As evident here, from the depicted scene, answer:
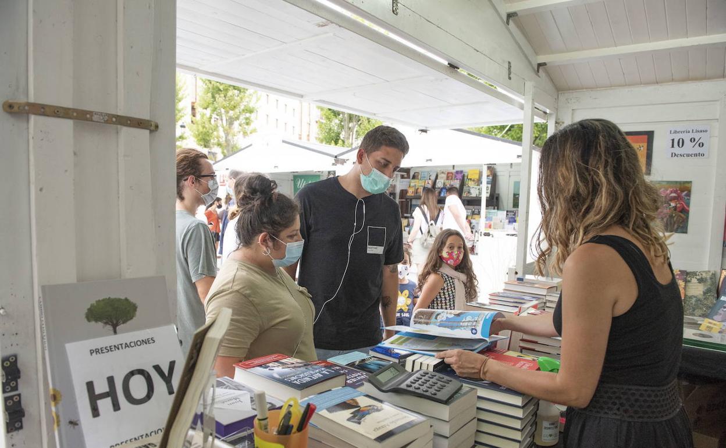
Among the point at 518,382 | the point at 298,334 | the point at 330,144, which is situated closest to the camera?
the point at 518,382

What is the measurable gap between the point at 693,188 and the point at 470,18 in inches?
86.6

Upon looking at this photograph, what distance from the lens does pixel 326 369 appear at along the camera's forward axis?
1250 mm

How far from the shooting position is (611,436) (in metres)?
1.20

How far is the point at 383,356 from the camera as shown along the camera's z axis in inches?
59.7

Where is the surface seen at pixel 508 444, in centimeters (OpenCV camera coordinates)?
(38, 58, 124)

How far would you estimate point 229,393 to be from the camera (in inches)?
42.7

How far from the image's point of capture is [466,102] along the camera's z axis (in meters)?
3.59

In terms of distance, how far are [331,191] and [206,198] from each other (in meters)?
0.89

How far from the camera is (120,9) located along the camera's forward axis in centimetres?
105

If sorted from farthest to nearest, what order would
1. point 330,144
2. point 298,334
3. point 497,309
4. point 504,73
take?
point 330,144 → point 504,73 → point 497,309 → point 298,334

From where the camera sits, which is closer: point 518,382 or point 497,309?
point 518,382

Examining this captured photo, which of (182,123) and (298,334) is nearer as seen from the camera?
(298,334)

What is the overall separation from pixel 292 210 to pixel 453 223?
191 inches

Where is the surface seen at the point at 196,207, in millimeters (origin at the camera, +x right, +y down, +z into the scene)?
(-983, -98, 2756)

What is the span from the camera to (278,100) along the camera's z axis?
3756 cm

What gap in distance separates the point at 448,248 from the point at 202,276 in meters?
1.65

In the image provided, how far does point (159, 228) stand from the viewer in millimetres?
1160

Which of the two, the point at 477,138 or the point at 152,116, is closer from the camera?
the point at 152,116

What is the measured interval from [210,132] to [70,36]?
676 inches

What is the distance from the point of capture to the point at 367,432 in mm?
931

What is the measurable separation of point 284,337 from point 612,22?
9.52 feet

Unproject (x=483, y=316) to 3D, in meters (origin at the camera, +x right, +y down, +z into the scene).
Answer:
(0.42, 0.32, 1.63)
